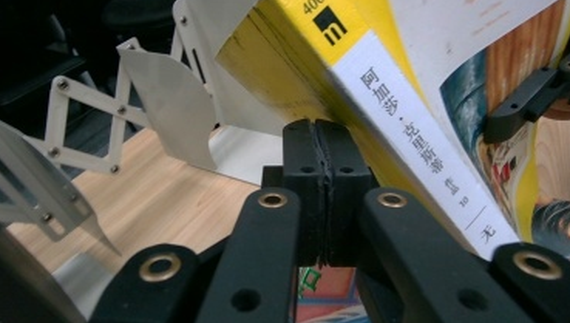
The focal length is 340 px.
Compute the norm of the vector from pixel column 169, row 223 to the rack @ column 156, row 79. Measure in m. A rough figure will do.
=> It's about 0.14 m.
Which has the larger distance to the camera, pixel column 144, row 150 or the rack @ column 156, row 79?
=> Pixel column 144, row 150, it's more distant.
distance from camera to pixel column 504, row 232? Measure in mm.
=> That's 124 mm.
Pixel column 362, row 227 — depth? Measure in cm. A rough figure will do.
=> 8 cm or so.
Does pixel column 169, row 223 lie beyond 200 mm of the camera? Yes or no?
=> Yes
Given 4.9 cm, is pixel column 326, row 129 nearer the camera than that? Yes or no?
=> No
